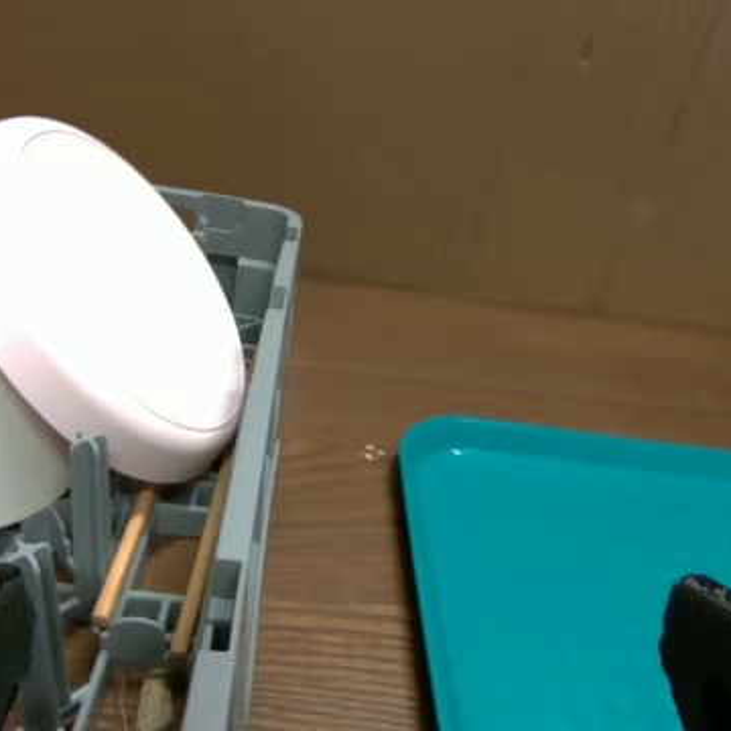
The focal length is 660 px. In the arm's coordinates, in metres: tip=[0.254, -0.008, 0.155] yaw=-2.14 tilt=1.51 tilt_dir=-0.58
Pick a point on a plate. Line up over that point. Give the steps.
Plate: at (86, 295)
Going straight down, the gripper lands: below the image
Gap right in the image ≈ -0.097 m
Gap up in the image ≈ 0.173 m
Image right, in the arm's axes = (cos(yaw), sin(yaw)) = (cos(-2.14), sin(-2.14)) = (-0.539, -0.842)
Image up, in the arm's axes = (-sin(yaw), cos(yaw)) = (0.842, -0.539)
Move = gap right × image right + gap up × image up = -0.097 × (-0.539, -0.842) + 0.173 × (0.842, -0.539) = (0.198, -0.012) m
New position = tip + move = (0.254, -0.008) + (0.198, -0.012) = (0.452, -0.020) m
Distance to move = √(0.198² + (-0.012)²) = 0.198 m
Lined up before the move (within 0.02 m)? 0.198 ≥ 0.02, so no
